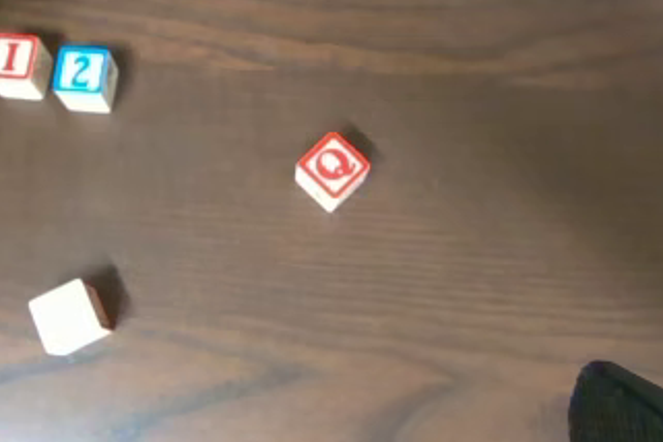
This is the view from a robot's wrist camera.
> Check whether the block @ (333, 166) lies right of the TCP.
yes
> What advance is still needed to bring the fingertips level with the block @ (333, 166)?
269 millimetres
